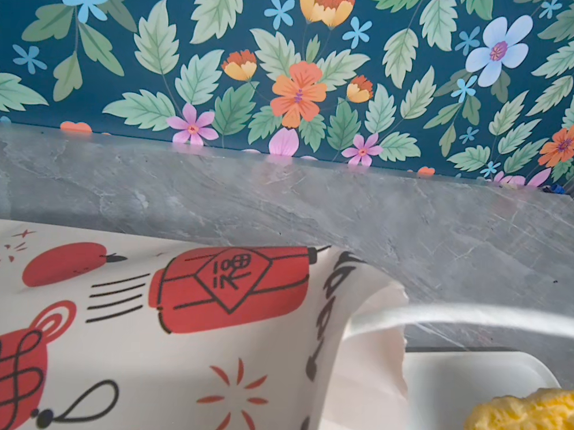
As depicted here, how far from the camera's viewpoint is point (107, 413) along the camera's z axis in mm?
126

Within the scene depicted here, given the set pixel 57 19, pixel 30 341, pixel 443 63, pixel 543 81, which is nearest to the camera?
pixel 30 341

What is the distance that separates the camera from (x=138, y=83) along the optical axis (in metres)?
0.446

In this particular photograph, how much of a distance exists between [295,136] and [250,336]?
0.423m

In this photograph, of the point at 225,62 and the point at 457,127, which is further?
the point at 457,127

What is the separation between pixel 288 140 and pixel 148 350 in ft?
1.388

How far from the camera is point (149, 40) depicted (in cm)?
41.9

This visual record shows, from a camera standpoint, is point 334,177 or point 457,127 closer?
point 334,177

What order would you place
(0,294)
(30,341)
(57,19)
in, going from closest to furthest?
(30,341), (0,294), (57,19)

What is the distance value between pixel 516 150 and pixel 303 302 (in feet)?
2.114

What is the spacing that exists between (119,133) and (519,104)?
56.1 cm

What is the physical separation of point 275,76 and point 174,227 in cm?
20.7

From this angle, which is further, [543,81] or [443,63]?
[543,81]

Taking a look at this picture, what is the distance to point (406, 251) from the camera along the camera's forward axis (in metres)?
0.470

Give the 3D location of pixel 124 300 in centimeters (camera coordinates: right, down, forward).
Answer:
(-6.7, 3.4, 16.2)

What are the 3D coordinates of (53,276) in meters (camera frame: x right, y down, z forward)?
(-0.116, 0.030, 0.197)

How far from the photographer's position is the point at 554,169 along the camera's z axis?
2.267ft

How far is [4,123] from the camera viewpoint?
0.432 metres

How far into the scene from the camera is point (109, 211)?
385mm

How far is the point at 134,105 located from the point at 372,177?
31.8 cm

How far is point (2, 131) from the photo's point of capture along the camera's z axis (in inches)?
16.43

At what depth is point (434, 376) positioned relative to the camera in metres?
0.357

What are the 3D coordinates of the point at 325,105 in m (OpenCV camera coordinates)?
(0.051, -0.131, 0.509)
